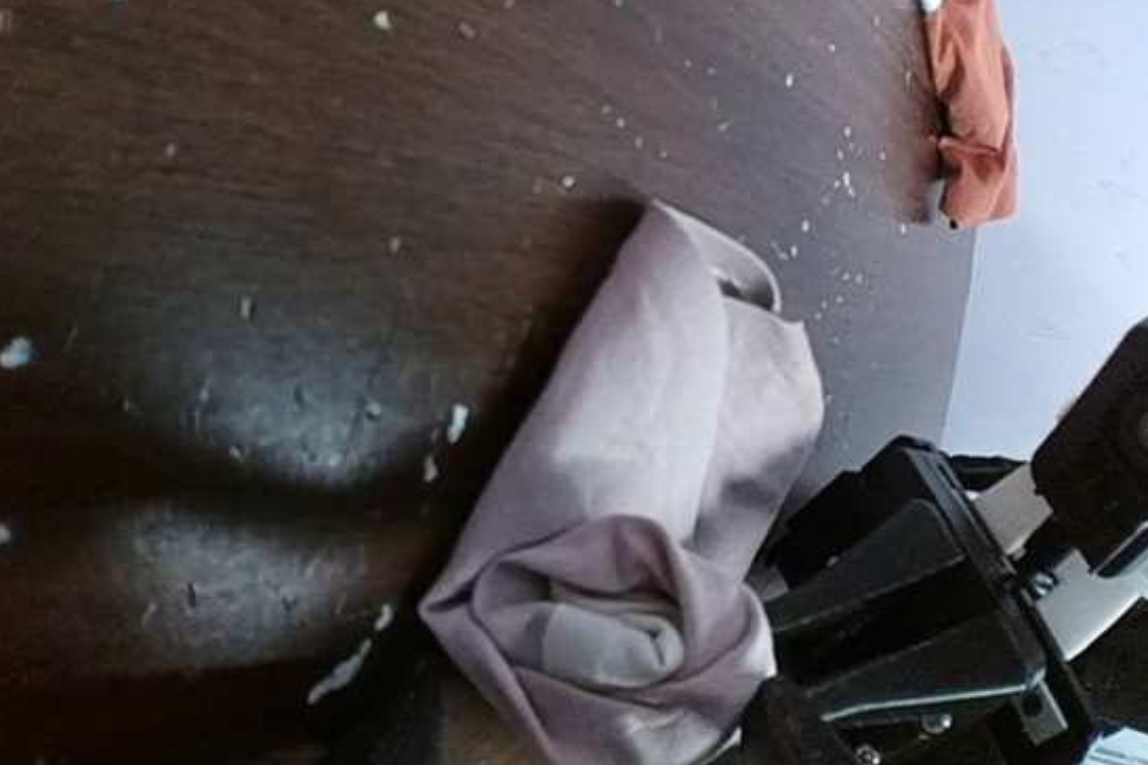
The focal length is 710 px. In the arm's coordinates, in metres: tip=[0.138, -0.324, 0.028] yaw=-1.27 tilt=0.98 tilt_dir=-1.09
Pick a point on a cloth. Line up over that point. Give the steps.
Cloth: at (591, 602)
Spot straight below the gripper: (592, 709)
Offset right in the picture ≈ 0.005 m
Offset up in the picture ≈ 0.016 m
Picture right, in the arm's axes = (cos(yaw), sin(yaw)) = (cos(-1.27), sin(-1.27)) = (0.296, -0.955)
Picture up, in the arm's axes = (-sin(yaw), cos(yaw)) = (0.955, 0.296)
Move = offset right × picture right + offset up × picture up = 0.005 × (0.296, -0.955) + 0.016 × (0.955, 0.296) = (0.017, 0.000) m
Target = tip + move = (0.138, -0.324) + (0.017, 0.000) = (0.155, -0.324) m
Distance to move = √(0.017² + 0.000²) = 0.017 m
Lined up before the move (within 0.02 m)? 0.017 < 0.02, so yes
